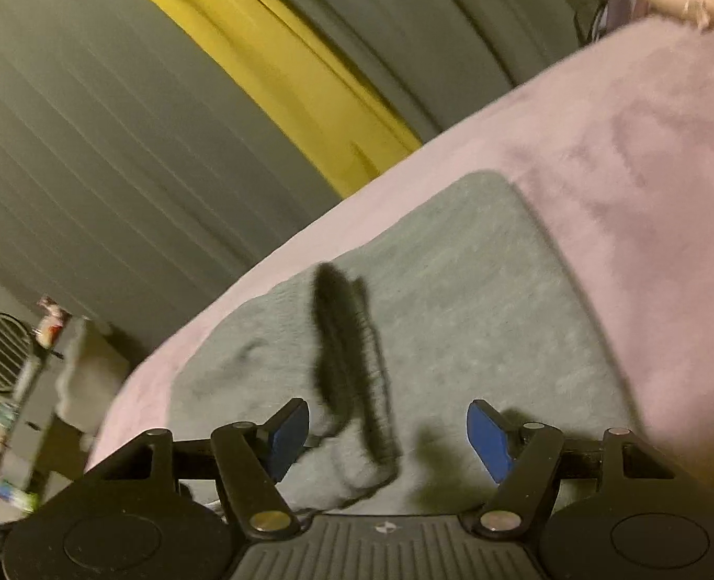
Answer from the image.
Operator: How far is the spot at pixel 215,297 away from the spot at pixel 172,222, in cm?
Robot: I get 35.7 cm.
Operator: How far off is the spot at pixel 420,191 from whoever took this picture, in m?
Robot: Somewhere near 0.402 m.
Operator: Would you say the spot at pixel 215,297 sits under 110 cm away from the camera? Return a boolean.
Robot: false
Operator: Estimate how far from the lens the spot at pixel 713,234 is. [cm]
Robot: It's about 15.4 cm away.
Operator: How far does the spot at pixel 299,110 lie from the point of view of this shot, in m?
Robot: 1.046 m, roughly.
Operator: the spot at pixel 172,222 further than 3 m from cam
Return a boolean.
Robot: false
